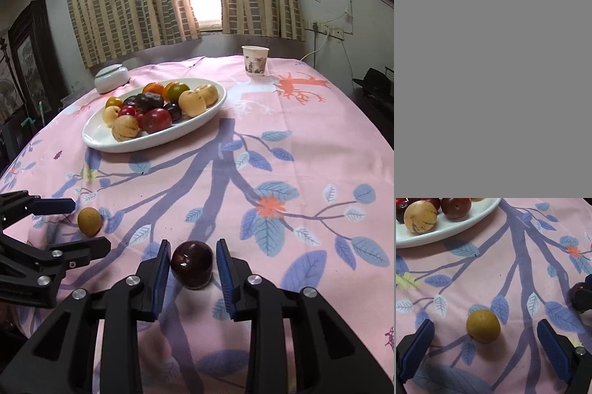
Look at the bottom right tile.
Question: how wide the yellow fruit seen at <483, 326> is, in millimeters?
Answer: 26 mm

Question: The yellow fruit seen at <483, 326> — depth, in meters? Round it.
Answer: 0.11 m

